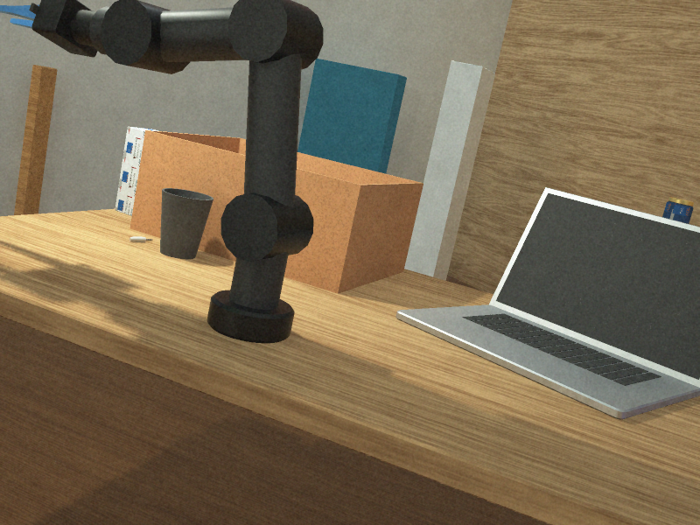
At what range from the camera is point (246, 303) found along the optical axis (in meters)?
0.91

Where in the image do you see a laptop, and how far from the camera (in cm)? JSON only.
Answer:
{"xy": [591, 307], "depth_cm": 120.3}

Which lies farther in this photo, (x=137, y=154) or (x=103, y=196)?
(x=103, y=196)

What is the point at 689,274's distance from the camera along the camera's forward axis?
1.14 meters

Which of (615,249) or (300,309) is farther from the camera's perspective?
(615,249)

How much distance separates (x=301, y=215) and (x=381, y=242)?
42.6 centimetres

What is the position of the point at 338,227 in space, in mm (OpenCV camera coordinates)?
(-18, -52, 1201)

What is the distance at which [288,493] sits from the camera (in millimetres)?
2013

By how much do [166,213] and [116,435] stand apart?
44.10 inches

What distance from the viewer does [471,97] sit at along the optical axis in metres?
3.98

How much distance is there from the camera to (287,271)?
4.080ft

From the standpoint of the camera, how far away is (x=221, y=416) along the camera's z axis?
2377 millimetres

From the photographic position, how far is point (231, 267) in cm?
123.6

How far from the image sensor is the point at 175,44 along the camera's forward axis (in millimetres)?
912

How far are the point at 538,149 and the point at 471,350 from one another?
3.90m

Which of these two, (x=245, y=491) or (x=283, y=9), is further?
(x=245, y=491)

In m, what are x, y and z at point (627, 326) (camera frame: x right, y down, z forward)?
(0.406, 0.094, 1.159)

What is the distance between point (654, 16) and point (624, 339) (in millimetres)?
3480
